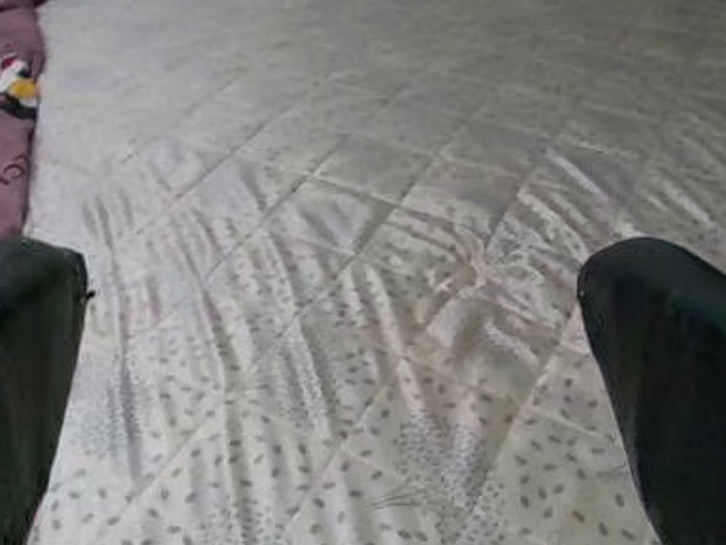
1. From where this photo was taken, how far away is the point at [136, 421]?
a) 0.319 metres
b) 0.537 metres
b)
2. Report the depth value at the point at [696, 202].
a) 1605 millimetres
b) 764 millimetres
b)
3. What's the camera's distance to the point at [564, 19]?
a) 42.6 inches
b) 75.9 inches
a)
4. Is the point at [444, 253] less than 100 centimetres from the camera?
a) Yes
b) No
a)
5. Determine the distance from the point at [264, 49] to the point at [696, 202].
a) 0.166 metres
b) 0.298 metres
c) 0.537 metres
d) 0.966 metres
c)
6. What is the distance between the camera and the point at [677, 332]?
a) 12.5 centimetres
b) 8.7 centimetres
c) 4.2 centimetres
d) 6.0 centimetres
b)
